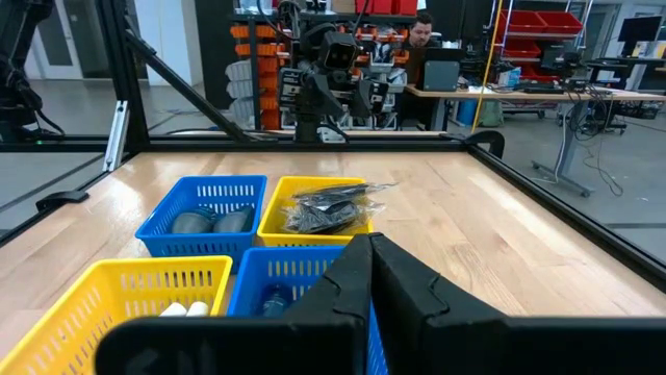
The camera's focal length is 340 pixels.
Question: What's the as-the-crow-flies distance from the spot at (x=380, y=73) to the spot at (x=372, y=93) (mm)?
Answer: Approximately 1813 millimeters

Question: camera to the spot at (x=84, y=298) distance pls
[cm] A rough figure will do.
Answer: Approximately 25 centimeters

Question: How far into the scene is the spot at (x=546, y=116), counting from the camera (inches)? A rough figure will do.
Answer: Approximately 206 inches

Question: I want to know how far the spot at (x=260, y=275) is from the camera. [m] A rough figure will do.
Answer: Approximately 0.30 meters

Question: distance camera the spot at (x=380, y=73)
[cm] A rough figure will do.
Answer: Approximately 224 centimeters

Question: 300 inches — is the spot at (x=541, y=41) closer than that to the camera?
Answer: Yes

